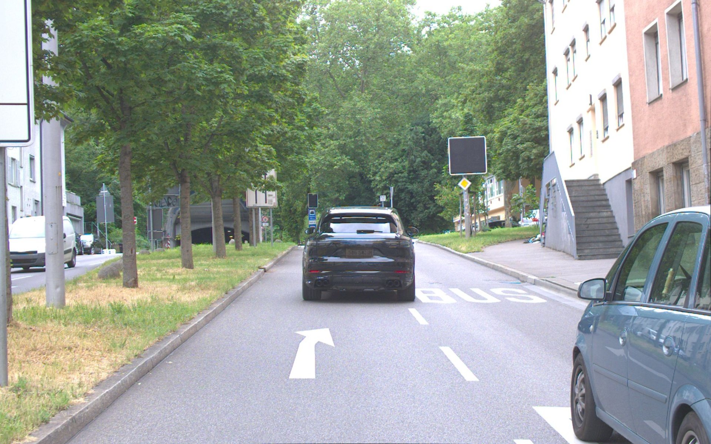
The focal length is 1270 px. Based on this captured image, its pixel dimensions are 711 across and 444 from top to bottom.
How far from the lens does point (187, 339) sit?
14403mm

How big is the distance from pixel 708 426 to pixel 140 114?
17.9 m

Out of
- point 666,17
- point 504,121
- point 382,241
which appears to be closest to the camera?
point 382,241

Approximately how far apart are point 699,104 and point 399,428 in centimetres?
1629

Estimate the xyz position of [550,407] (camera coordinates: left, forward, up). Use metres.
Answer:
(-1.57, 10.12, -1.51)

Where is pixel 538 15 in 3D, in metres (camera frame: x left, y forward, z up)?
(-8.34, 57.15, 9.04)

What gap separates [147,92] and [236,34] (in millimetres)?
3643

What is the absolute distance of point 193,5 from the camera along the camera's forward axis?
74.2ft

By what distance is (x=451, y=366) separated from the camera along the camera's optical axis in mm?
12787

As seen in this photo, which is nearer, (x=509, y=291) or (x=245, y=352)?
(x=245, y=352)

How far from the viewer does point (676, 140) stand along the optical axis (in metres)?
25.5

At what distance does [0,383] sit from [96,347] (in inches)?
105

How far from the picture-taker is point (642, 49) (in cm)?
2804

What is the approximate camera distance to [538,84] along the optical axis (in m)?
57.2

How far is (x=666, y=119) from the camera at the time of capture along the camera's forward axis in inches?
1032

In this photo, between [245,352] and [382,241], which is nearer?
[245,352]

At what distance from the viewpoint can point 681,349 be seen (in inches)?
245

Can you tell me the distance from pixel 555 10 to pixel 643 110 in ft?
60.6

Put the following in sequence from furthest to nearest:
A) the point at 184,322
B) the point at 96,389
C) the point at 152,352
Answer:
the point at 184,322 → the point at 152,352 → the point at 96,389

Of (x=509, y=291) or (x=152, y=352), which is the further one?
(x=509, y=291)

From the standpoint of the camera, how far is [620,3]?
35.5 metres

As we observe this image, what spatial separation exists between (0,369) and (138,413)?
1773 millimetres

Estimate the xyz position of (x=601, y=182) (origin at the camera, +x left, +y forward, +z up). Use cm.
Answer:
(-745, 3808, 104)
